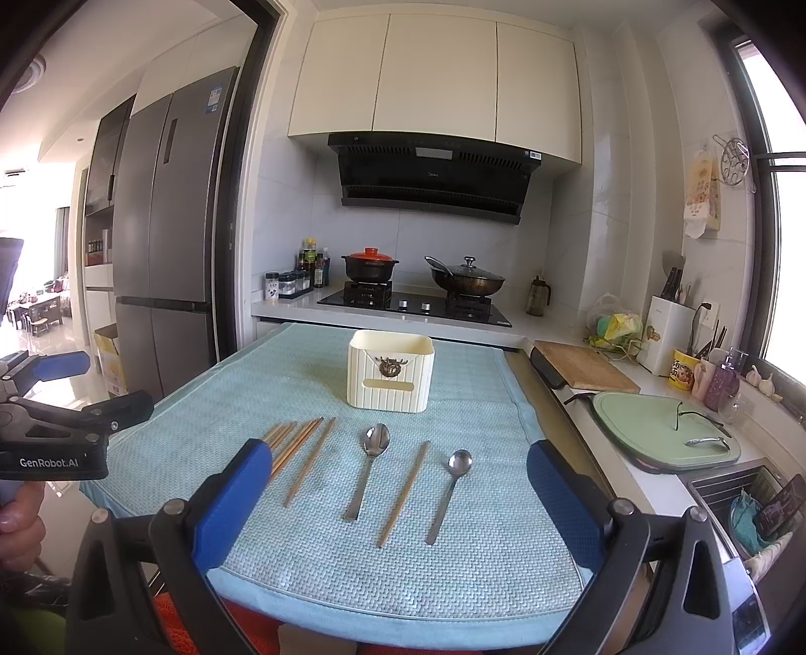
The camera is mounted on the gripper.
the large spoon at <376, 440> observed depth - 19.0 inches
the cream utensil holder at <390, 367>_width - 6.2 inches
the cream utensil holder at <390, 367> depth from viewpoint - 22.3 inches
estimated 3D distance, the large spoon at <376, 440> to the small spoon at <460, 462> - 5.4 inches
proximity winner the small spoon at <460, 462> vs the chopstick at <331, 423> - the small spoon
